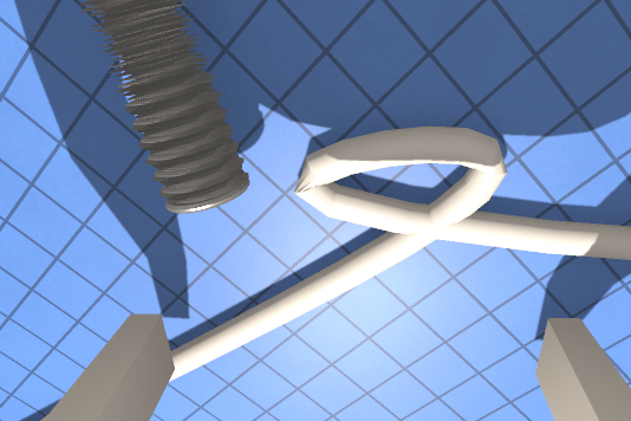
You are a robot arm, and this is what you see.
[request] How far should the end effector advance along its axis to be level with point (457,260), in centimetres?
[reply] 0.8 centimeters
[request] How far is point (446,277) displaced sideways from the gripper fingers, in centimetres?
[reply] 2.0 centimeters right
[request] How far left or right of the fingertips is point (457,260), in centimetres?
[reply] 2.2 centimeters right
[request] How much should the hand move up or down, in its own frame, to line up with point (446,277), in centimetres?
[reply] 1.3 centimeters up
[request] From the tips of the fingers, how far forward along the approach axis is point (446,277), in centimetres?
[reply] 0.8 centimeters
